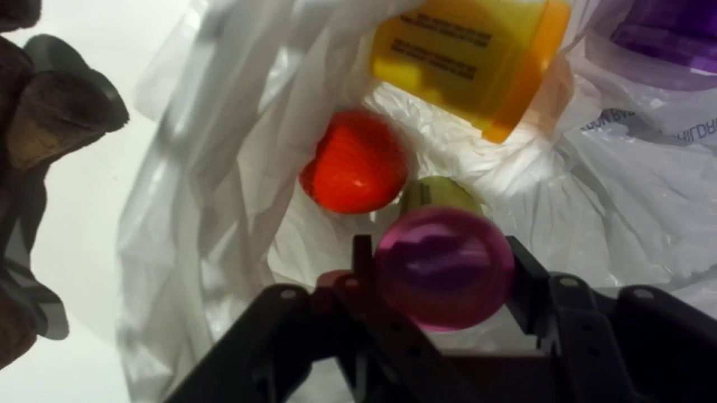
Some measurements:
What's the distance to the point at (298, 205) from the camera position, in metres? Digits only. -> 0.181
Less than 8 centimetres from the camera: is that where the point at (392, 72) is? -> no
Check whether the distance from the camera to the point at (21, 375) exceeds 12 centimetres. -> yes
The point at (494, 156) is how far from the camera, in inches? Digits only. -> 6.7
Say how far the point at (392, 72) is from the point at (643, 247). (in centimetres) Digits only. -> 13.8
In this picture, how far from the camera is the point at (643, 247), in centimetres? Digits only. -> 18.3
